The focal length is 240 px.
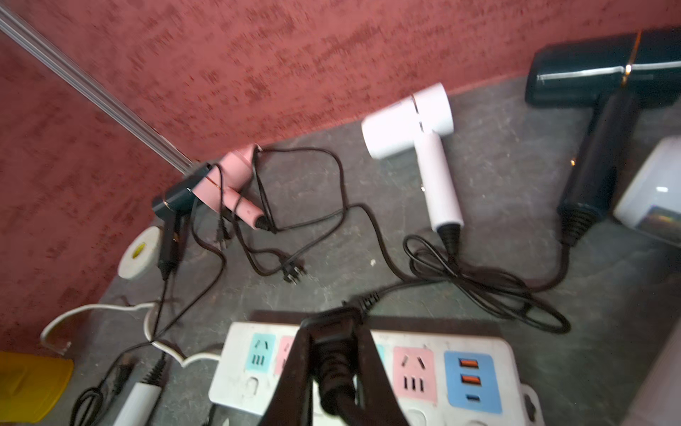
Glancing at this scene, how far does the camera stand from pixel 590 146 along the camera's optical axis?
228 millimetres

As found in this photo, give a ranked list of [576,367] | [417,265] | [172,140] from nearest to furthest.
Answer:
[576,367], [417,265], [172,140]

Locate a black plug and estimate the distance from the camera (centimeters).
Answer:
(332, 329), 9.1 centimeters

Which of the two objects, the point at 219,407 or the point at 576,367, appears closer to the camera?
the point at 576,367

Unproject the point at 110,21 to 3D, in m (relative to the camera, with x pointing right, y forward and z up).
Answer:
(-0.436, 0.460, 0.337)

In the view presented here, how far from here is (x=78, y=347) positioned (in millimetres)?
492

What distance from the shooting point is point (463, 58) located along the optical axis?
374 mm

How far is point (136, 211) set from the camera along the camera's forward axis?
684 millimetres

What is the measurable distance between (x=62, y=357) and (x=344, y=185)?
2.225ft

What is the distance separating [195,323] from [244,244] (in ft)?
0.441

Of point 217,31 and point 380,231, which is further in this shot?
point 217,31

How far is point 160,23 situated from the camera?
1.449 ft

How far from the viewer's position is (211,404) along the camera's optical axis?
0.969 feet

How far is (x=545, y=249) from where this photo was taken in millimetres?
228

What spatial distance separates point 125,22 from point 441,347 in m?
0.710

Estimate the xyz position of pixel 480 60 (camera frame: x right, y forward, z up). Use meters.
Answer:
(0.224, 0.371, 0.214)

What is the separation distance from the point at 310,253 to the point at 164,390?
0.274 meters

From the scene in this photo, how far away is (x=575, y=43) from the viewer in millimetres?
260
